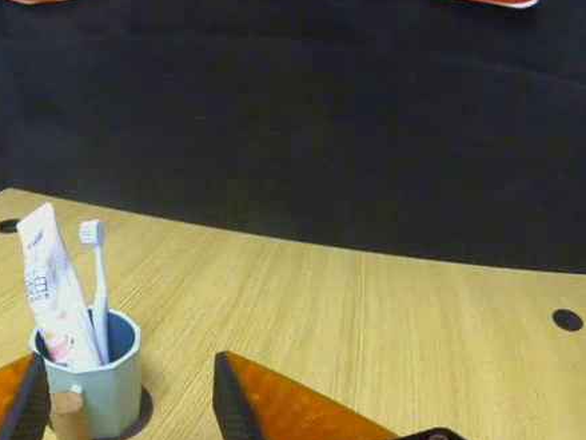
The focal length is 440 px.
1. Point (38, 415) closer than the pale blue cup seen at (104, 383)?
Yes.
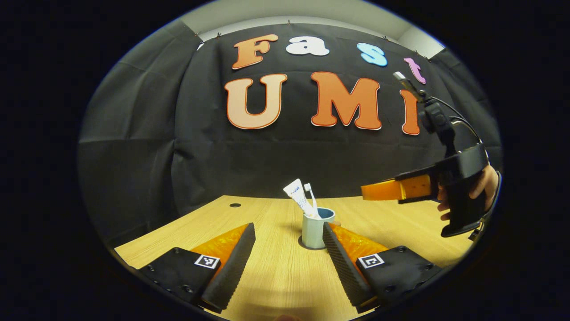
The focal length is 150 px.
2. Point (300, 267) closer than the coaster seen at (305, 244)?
Yes.
